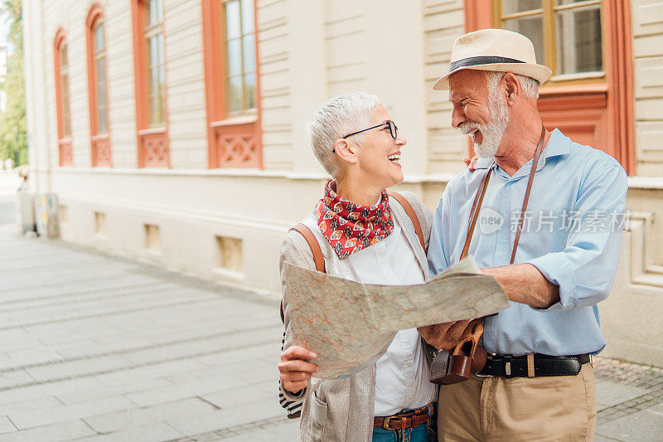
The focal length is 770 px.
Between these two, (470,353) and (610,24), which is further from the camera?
(610,24)

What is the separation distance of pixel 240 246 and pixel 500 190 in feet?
29.5

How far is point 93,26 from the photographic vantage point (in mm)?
17016

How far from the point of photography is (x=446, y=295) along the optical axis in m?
1.65

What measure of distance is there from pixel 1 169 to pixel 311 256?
84513mm

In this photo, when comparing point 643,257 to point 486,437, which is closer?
point 486,437

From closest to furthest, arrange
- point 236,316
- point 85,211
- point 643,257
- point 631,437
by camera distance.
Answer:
1. point 631,437
2. point 643,257
3. point 236,316
4. point 85,211

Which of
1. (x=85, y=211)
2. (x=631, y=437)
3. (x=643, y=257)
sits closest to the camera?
(x=631, y=437)

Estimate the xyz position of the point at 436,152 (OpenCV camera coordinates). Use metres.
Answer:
(1.06, -0.70, 7.75)

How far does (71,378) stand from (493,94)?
5278mm

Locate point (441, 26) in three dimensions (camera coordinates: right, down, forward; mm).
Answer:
(1079, -1905, 7527)

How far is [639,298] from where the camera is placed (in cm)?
585

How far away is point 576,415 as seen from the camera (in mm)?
2209

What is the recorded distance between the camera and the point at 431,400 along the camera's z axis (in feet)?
7.93

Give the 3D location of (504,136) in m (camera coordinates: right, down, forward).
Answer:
(0.52, -0.25, 2.29)

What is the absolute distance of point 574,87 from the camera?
641cm

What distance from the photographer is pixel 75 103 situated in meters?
18.7

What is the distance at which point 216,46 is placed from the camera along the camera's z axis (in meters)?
11.7

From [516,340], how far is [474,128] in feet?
2.09

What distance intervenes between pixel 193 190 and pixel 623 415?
8.76m

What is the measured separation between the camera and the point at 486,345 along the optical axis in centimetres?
224

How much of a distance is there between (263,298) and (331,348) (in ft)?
26.4

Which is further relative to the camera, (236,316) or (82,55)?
(82,55)
